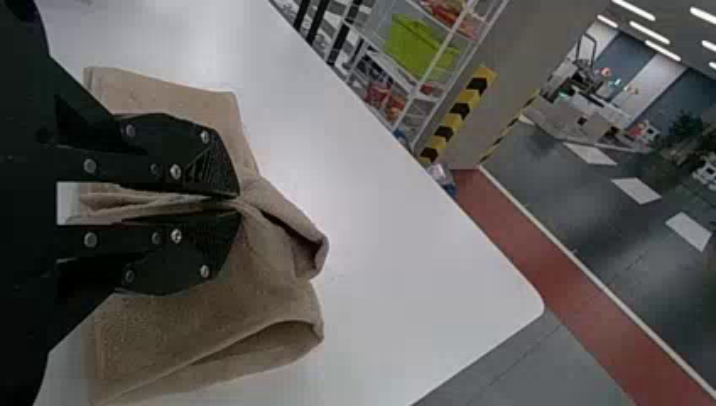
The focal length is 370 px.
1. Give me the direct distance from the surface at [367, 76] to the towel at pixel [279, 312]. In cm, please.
Around 264.2 centimeters.
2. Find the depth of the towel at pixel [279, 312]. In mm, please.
Roughly 224 millimeters from the viewpoint.
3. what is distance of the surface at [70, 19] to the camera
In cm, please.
50.4 centimeters, roughly.
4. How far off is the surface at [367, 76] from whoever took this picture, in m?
It's 2.677 meters away.
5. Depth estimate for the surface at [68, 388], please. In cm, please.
Somewhere near 21.7 centimeters.
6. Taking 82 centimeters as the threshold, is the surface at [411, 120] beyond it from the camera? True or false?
True
